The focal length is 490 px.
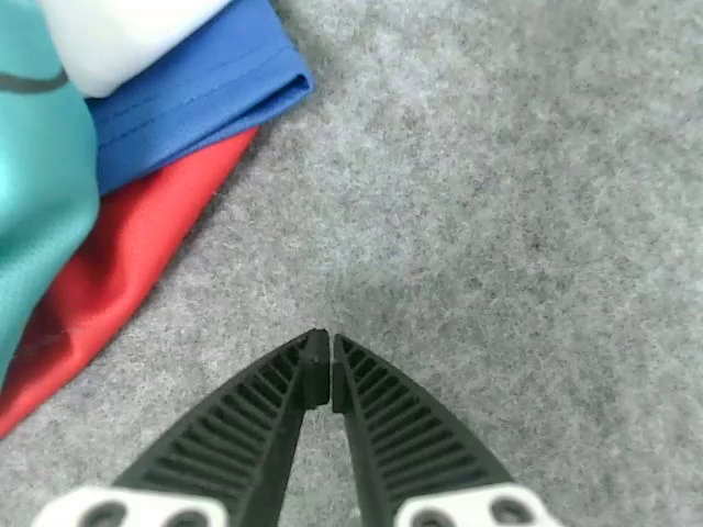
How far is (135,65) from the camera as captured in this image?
0.172 m

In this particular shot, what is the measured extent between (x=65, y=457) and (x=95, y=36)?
0.506ft

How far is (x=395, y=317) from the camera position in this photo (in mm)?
198

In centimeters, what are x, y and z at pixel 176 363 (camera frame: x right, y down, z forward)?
(-7.3, 3.9, 19.5)

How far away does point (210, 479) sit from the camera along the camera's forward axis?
82mm

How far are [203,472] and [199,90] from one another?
139 millimetres

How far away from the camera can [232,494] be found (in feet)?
0.255

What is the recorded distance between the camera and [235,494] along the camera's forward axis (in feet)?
0.255

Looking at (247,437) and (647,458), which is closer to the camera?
(247,437)

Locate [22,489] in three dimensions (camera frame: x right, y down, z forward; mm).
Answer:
(-131, 87, 190)

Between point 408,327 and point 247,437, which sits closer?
point 247,437

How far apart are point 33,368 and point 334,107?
14.9 centimetres

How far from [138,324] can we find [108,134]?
7.2 centimetres

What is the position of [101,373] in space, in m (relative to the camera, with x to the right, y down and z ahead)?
(-0.101, 0.042, 0.192)

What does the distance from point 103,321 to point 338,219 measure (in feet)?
0.309

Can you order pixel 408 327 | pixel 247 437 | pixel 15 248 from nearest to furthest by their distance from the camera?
pixel 247 437 < pixel 15 248 < pixel 408 327

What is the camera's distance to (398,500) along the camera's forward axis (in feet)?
0.255

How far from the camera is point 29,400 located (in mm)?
179

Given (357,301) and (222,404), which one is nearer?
(222,404)

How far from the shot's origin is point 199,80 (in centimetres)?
17.7

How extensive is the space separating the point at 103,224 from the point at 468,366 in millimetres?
147

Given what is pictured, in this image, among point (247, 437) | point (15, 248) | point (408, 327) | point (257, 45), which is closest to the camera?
point (247, 437)

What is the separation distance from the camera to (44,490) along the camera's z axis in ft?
0.624
